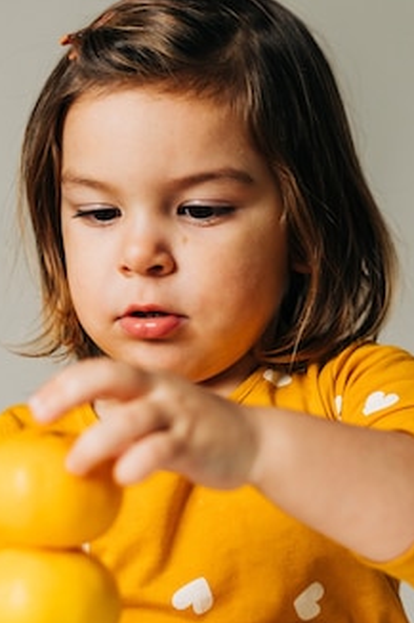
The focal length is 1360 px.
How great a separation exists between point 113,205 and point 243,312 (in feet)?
0.42

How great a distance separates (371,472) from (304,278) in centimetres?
45

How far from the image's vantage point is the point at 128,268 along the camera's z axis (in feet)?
3.22

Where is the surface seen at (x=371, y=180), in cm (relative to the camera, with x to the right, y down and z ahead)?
(34, -27, 282)

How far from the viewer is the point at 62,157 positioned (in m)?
1.13

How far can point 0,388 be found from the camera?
240 centimetres

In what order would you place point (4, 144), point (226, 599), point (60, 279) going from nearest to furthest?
point (226, 599)
point (60, 279)
point (4, 144)

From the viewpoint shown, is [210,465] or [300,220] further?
[300,220]

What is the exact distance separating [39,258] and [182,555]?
0.35 metres

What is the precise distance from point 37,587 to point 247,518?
0.41 m

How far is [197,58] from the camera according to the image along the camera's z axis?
1.04 metres

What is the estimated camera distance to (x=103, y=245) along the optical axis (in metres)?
1.00

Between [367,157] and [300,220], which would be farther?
[367,157]

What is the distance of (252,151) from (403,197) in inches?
71.9

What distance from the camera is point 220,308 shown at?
3.33 ft

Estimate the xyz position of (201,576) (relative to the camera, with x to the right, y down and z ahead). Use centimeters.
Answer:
(0, 20, 100)

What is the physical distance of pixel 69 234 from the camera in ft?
3.40

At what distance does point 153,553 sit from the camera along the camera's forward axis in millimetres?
1017

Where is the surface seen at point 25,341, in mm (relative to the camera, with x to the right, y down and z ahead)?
(-319, 52, 2385)

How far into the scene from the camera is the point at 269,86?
1.06 m

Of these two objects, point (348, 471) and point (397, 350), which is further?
point (397, 350)

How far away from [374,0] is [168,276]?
1944mm

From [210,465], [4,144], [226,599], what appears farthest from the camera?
[4,144]
